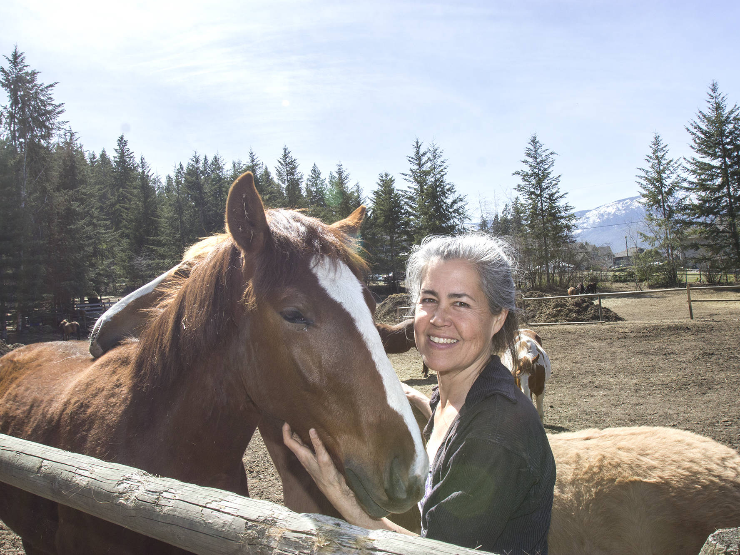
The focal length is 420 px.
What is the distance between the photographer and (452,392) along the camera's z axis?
165 cm

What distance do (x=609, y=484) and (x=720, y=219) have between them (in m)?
37.0

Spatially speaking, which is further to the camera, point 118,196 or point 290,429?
point 118,196

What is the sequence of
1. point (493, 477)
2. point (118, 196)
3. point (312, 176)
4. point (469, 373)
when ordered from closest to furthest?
point (493, 477) → point (469, 373) → point (118, 196) → point (312, 176)

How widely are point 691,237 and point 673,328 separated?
27.4m

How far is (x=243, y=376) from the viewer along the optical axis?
166cm

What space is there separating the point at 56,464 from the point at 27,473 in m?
0.21

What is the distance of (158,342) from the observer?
1.79 m

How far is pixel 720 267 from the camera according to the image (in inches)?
1166

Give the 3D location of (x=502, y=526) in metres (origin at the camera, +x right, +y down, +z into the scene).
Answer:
(0.36, 0.68, 1.14)

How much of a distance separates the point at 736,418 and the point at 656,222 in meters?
34.5

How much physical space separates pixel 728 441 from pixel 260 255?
245 inches

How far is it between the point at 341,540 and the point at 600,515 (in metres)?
2.31

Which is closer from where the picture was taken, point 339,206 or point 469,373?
point 469,373

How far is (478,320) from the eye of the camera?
1515 millimetres

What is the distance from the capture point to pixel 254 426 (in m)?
1.81

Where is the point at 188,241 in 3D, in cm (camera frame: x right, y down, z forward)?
(-1330, -265, 3057)

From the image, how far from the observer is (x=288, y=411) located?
1533mm

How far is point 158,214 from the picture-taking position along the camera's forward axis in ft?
122

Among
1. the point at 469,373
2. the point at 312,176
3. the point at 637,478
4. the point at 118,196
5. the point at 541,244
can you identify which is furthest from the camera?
the point at 312,176

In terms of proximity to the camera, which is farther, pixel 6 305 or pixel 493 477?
pixel 6 305

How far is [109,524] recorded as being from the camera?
67.9 inches

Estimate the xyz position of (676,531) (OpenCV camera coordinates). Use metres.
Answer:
(1.72, 1.43, 2.35)
